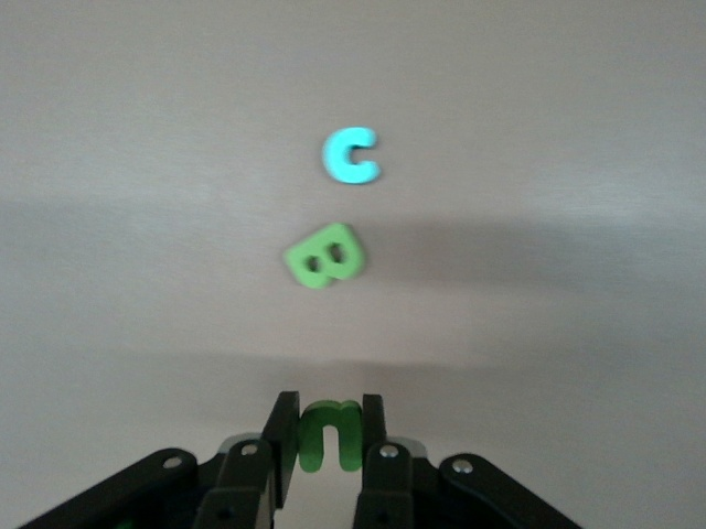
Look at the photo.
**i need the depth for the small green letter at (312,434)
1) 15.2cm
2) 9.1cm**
1

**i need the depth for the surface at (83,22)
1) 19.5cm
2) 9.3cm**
1

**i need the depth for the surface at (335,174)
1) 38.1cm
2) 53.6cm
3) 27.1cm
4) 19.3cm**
4

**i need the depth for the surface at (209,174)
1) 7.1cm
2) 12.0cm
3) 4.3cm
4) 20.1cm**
4

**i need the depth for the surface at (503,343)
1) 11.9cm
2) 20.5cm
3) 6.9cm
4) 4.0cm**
2

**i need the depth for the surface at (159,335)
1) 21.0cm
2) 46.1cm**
1

